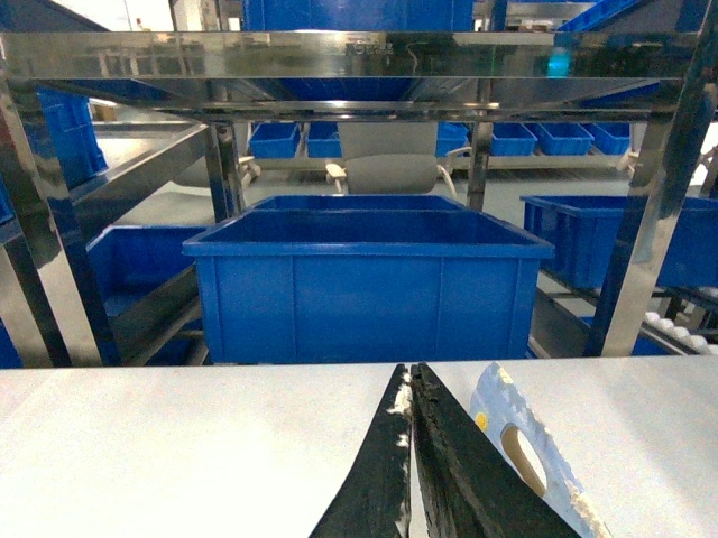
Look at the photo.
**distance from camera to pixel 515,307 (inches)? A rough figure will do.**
In this image, the depth of pixel 515,307 is roughly 23 in.

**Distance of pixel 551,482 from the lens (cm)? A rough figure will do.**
The distance from the camera to pixel 551,482 is 24 cm.

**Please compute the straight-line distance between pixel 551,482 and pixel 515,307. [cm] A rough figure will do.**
The 3D distance between pixel 551,482 and pixel 515,307 comes to 38 cm.

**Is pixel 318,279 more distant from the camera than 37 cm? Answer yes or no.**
yes

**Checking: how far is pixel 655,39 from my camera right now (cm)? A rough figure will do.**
The z-distance from the camera to pixel 655,39 is 39 cm.

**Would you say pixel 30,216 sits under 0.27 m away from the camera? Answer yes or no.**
no

